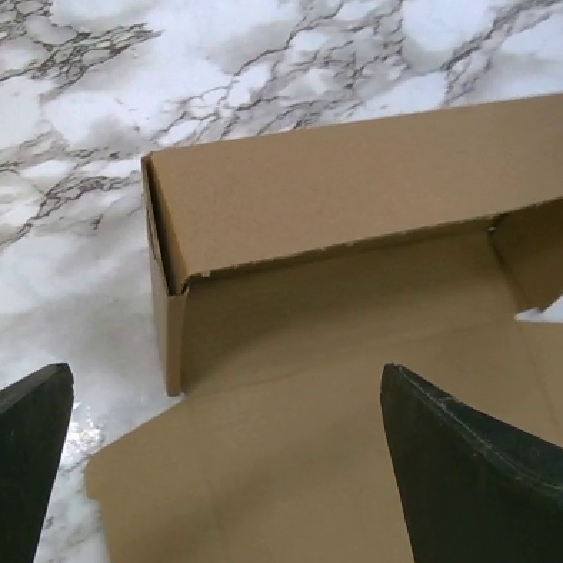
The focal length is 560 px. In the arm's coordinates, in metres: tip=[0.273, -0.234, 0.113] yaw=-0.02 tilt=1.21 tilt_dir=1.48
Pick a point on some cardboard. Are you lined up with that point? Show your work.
Cardboard: at (350, 226)
Where the gripper would land if lowered vertically: (193, 424)
Error right in the picture ~ 0.037 m
Error up in the picture ~ 0.046 m
Picture right, in the arm's axes = (cos(yaw), sin(yaw)) = (cos(-0.02), sin(-0.02)) = (1.000, -0.020)
Picture up, in the arm's axes = (-sin(yaw), cos(yaw)) = (0.020, 1.000)
Move = error right * picture right + error up * picture up = 0.037 * (1.000, -0.020) + 0.046 * (0.020, 1.000) = (0.038, 0.045) m
Target = tip + move = (0.273, -0.234) + (0.038, 0.045) = (0.311, -0.189) m
Distance to move = sqrt(0.038**2 + 0.045**2) = 0.059 m
Lined up (within 0.02 m)? 0.059 >= 0.02, so no
